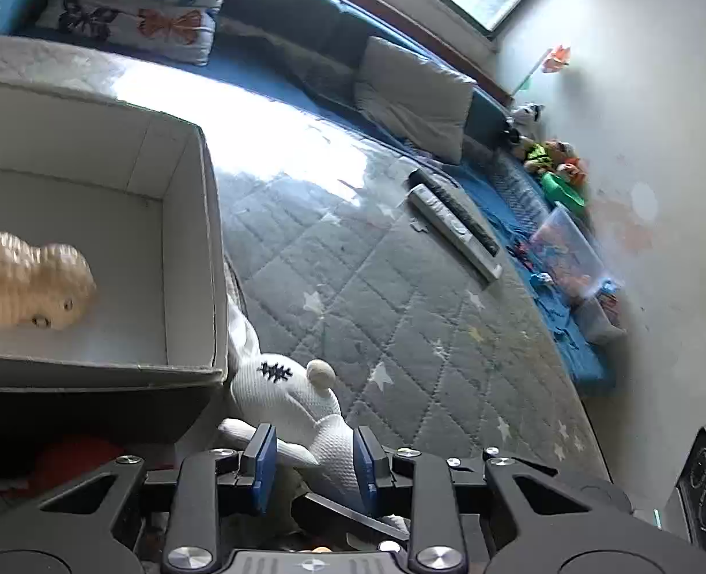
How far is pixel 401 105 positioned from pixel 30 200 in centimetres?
181.1

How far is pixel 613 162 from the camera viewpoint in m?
1.869

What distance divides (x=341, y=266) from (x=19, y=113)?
279mm

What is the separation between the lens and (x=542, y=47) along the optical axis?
226.0 centimetres

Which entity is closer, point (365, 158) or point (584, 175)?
point (365, 158)

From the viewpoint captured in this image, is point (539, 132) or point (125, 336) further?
point (539, 132)

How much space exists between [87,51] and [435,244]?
1.556 feet

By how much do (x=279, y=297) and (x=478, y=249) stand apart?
34.2 centimetres

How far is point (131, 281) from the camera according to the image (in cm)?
23.5

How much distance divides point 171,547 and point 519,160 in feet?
8.160

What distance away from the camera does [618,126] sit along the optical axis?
1.846 meters

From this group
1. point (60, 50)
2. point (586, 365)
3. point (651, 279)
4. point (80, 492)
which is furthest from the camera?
point (651, 279)

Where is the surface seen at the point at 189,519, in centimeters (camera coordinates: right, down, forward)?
(-3.0, 4.2, 6.6)

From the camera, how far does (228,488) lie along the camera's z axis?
92 mm

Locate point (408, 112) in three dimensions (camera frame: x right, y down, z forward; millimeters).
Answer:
(259, -790, 1816)

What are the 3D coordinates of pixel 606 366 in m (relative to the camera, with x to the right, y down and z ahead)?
(1.147, 0.320, 1.660)

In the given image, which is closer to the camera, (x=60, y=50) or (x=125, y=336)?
(x=125, y=336)

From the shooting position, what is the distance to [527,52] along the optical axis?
236.5 centimetres

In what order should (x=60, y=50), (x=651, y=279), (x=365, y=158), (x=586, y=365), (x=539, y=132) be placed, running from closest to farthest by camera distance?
(x=60, y=50), (x=365, y=158), (x=586, y=365), (x=651, y=279), (x=539, y=132)

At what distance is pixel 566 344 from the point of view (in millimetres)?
1472

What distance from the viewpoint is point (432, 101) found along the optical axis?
182.9cm

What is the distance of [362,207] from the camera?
0.458 m

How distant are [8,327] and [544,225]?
2.015 metres
